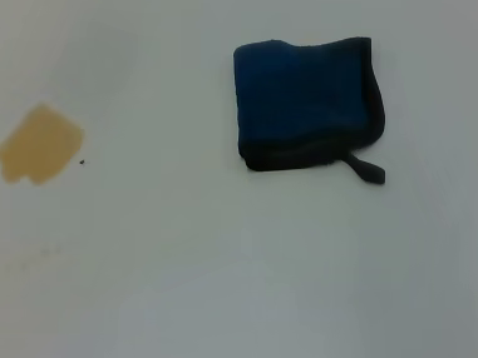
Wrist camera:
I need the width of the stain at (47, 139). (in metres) 0.069 m
